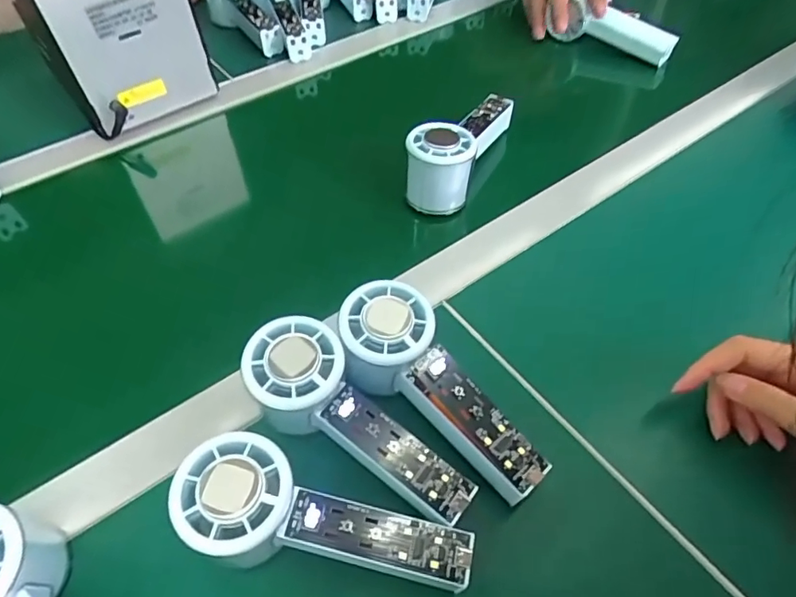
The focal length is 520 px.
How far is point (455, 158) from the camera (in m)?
0.44
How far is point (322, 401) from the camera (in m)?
0.28
